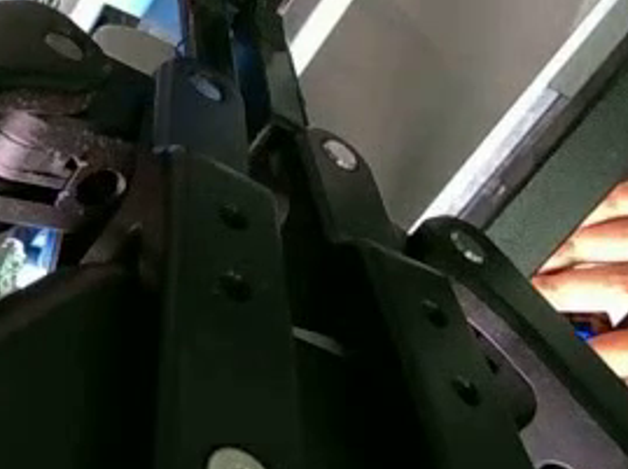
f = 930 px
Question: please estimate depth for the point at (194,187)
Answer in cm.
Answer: 9.5 cm

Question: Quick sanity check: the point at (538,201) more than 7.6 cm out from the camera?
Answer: Yep

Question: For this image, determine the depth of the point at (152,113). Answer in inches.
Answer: 4.5 in

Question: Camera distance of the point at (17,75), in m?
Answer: 0.098 m

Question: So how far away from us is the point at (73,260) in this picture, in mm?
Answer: 111 mm

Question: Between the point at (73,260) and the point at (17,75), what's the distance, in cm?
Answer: 2.5 cm

